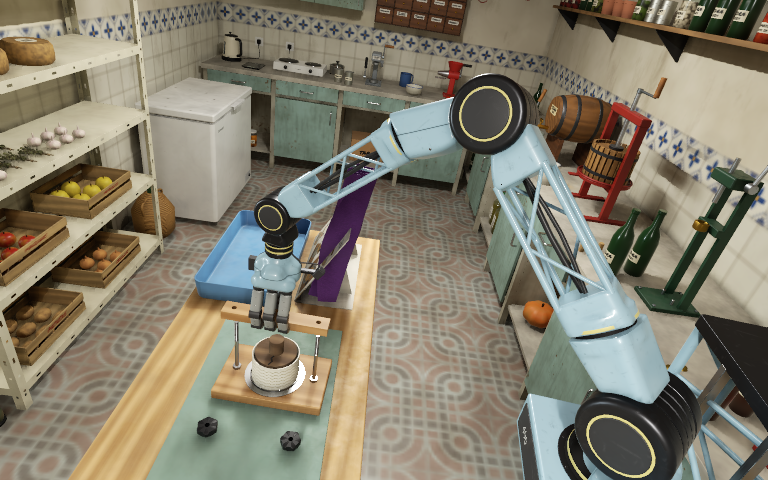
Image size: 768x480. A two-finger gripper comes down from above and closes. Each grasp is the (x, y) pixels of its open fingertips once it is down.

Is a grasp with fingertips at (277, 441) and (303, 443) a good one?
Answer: Yes

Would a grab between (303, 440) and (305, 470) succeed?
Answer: No

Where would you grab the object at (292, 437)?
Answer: [[275, 445], [304, 445]]

